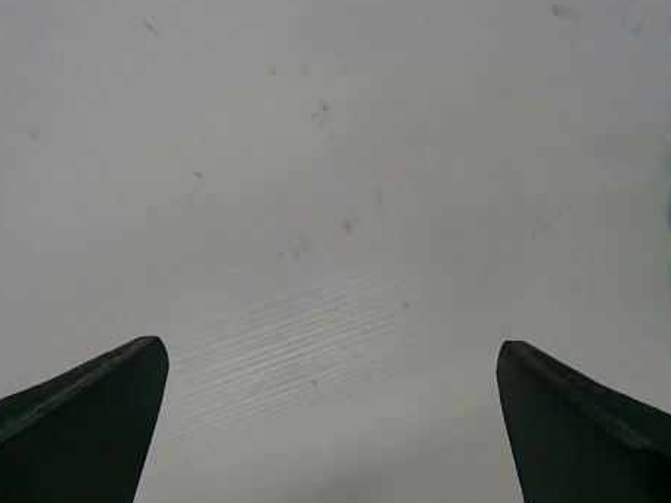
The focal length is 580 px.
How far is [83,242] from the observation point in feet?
1.21

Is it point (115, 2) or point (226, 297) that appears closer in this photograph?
point (226, 297)

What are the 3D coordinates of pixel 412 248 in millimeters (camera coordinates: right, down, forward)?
(50, -2, 372)

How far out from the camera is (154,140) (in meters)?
0.39

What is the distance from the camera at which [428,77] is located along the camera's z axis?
1.331 feet

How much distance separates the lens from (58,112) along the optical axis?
0.39 m

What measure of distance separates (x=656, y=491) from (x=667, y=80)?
0.42 meters

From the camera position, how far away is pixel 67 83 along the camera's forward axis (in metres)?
0.40

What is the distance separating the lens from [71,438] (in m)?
0.10

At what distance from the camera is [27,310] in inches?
13.97

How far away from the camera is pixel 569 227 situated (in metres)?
0.38

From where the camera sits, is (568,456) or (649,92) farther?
(649,92)

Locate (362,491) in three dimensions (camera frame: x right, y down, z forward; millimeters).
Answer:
(16, 141, 330)

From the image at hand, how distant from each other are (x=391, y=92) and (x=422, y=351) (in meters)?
0.18

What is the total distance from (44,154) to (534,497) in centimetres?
37.1

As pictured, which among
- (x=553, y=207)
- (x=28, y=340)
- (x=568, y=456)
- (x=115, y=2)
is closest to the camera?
(x=568, y=456)

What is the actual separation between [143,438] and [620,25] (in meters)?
0.44

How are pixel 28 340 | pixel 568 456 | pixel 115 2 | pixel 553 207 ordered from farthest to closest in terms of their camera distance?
pixel 115 2, pixel 553 207, pixel 28 340, pixel 568 456

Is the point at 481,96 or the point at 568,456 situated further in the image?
the point at 481,96

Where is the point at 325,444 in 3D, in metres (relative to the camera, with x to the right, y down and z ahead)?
(-0.006, 0.115, 0.337)

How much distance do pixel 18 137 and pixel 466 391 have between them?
0.33 m

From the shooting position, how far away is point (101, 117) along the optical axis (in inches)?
15.39

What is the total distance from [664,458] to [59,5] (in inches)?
18.11
